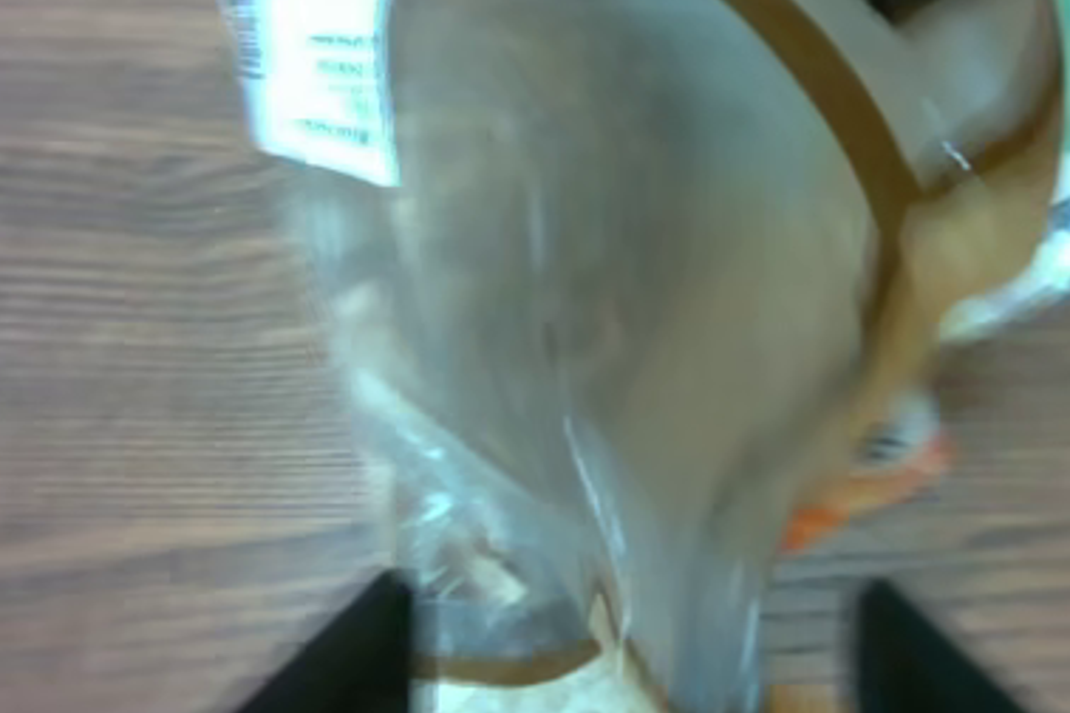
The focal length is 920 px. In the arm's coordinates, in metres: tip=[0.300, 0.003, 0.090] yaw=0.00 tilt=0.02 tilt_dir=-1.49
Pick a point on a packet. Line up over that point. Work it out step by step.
Packet: at (677, 91)
Going straight down, the gripper lands at: (661, 281)
Error right in the image ≈ 0.002 m
Error up in the image ≈ 0.033 m
Image right, in the arm's axes = (cos(yaw), sin(yaw)) = (cos(0.00), sin(0.00)) = (1.000, 0.000)
Image up, in the arm's axes = (-sin(yaw), cos(yaw)) = (0.000, 1.000)
Move = error right · image right + error up · image up = 0.002 · (1.000, 0.000) + 0.033 · (0.000, 1.000) = (0.002, 0.033) m
New position = tip + move = (0.300, 0.003) + (0.002, 0.033) = (0.302, 0.036) m
Distance to move = √(0.002² + 0.033²) = 0.033 m
Lined up before the move (within 0.02 m)? 0.033 ≥ 0.02, so no
